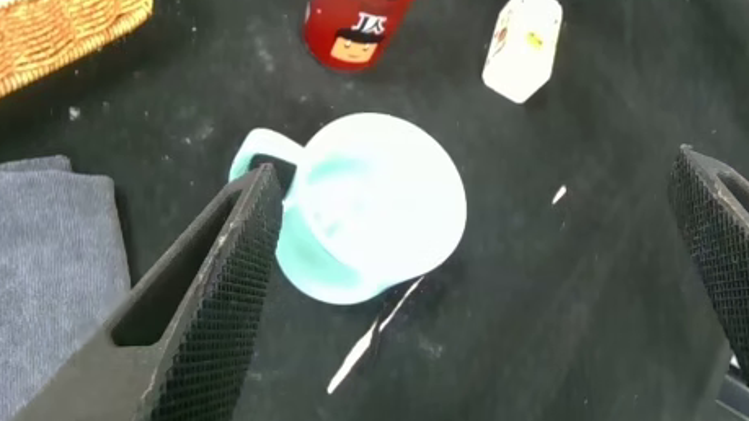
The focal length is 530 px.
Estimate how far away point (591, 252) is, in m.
0.404
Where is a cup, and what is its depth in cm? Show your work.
Position in the image: (374, 204)
Edge pixels: (321, 129), (398, 282)
Size in pixels = √((398 - 321)² + (282 - 129)²) = 171 px
True size ≈ 7.5 cm
Distance from the camera = focal length × true size / size in pixels = 530 × 7.5 / 171 = 23.2 cm
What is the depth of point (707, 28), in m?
0.608
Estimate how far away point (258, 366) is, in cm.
27.3
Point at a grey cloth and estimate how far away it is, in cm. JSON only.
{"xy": [23, 257], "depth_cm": 22.7}
